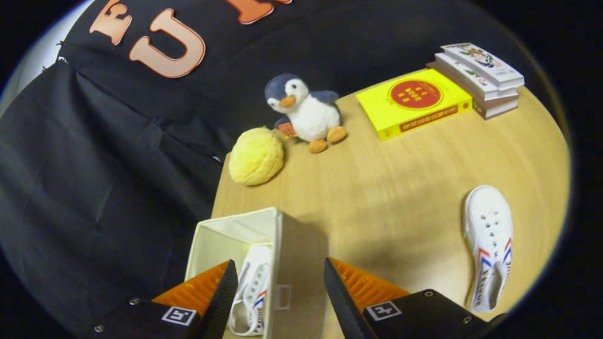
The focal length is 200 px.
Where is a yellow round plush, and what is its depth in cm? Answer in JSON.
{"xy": [257, 152], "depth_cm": 47.2}
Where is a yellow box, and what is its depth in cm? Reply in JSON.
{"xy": [419, 98], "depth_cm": 33.0}
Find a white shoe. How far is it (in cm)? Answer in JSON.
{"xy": [252, 290], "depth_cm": 32.2}
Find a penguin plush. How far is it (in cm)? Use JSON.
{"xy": [309, 109], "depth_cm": 41.9}
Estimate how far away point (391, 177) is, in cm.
33.5
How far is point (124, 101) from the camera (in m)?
0.711
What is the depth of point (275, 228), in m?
0.225
